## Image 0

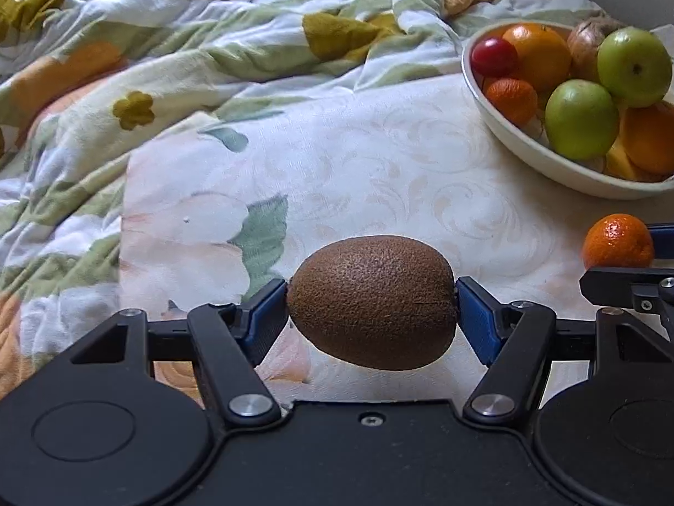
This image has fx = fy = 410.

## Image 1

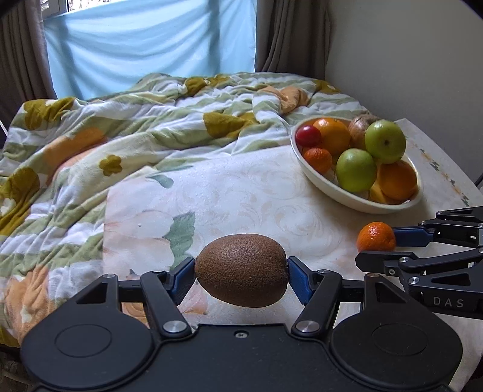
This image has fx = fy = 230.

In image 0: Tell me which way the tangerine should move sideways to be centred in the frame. left
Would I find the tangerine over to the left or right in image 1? right
